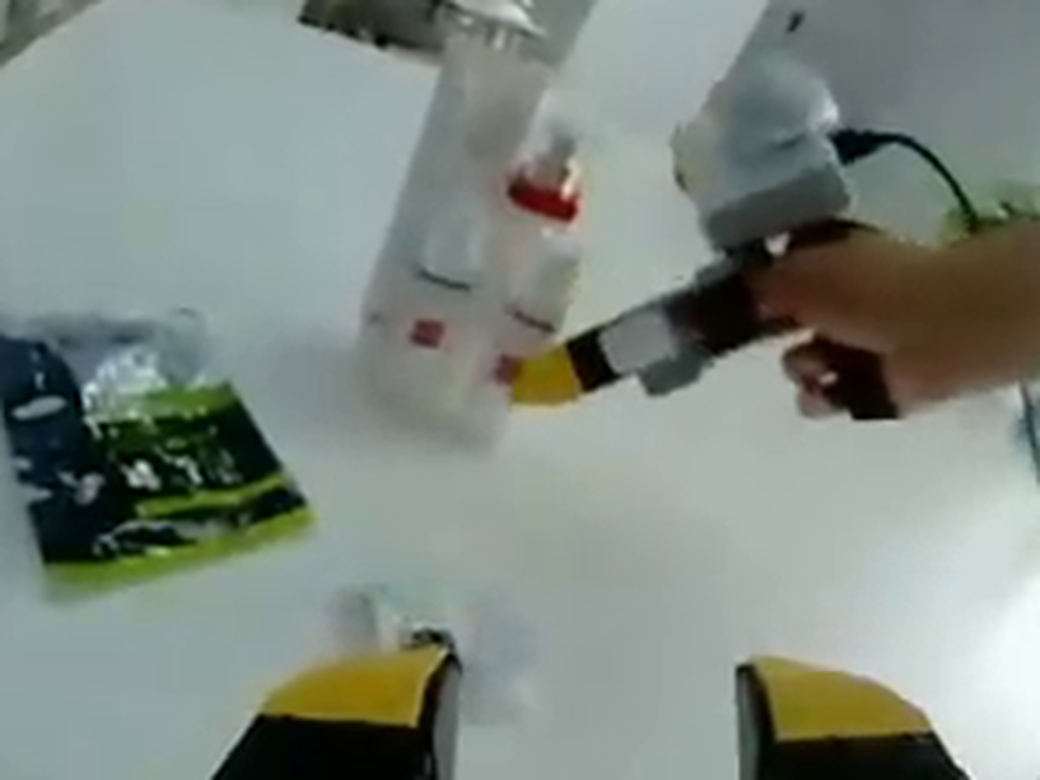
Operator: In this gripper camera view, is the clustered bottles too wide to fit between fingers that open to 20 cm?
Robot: No
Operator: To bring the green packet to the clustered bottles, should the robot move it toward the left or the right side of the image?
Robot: Right
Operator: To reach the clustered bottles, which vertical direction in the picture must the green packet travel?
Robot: Up
